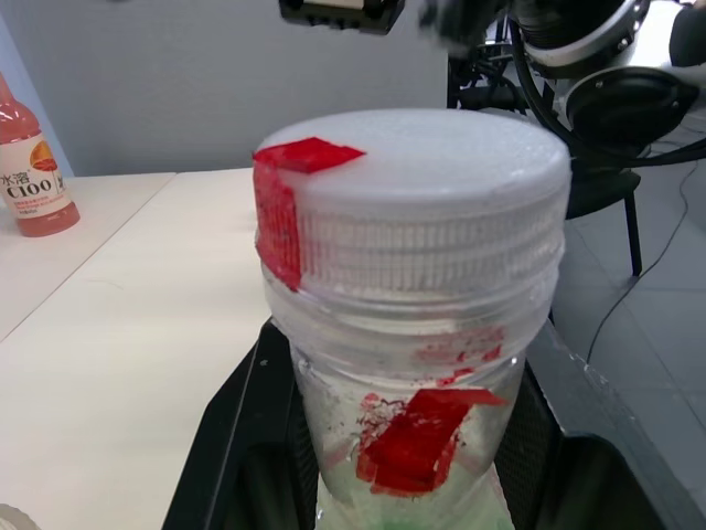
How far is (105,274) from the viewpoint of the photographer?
412mm

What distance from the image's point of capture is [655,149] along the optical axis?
0.252m

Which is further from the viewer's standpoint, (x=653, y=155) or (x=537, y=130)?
(x=653, y=155)

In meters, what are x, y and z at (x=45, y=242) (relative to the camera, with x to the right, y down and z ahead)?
(-0.340, -0.025, 0.476)

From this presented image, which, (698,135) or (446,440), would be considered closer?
(446,440)

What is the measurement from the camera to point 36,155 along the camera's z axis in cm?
46.7

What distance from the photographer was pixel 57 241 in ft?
1.558

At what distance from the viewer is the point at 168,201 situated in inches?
21.49

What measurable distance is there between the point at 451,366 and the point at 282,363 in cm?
2.6

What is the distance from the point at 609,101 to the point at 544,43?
0.158ft

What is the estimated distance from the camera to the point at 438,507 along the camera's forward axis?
2.55 inches

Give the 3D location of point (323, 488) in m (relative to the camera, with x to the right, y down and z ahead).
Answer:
(-0.005, 0.037, 0.071)

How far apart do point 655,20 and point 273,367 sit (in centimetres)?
27.0

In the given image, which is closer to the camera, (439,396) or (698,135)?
(439,396)

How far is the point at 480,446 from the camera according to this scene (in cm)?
6.2

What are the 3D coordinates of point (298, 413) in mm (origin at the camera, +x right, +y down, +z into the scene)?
(-8, 21, 62)

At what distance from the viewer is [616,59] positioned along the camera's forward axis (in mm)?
229

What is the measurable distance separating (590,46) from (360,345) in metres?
0.245

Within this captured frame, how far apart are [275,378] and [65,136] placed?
0.818 metres

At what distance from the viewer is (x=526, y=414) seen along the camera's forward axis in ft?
0.205

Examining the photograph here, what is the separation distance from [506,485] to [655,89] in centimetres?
24.5
